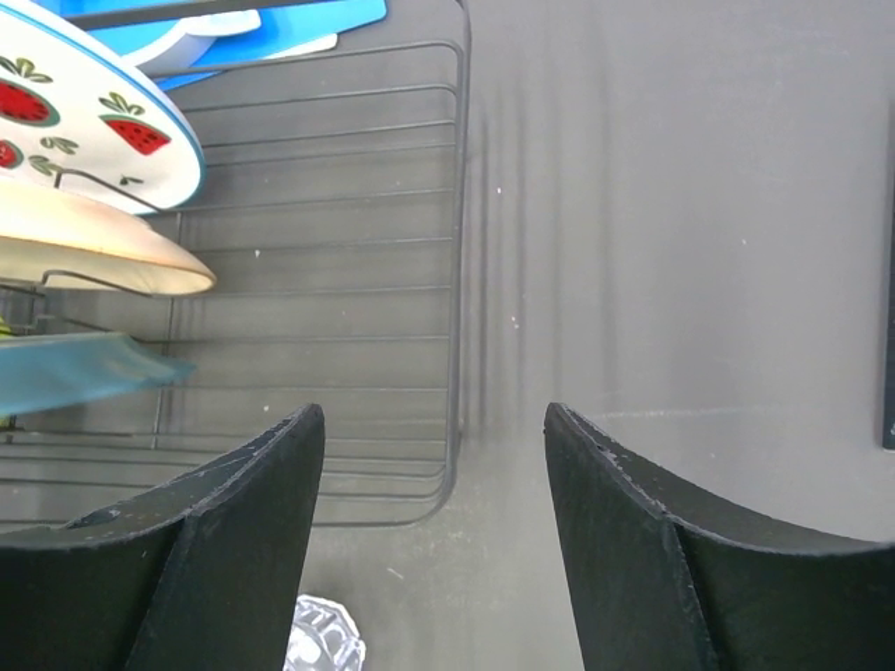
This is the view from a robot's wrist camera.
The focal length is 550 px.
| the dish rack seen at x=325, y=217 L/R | left |
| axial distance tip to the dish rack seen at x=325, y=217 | 221 millimetres |
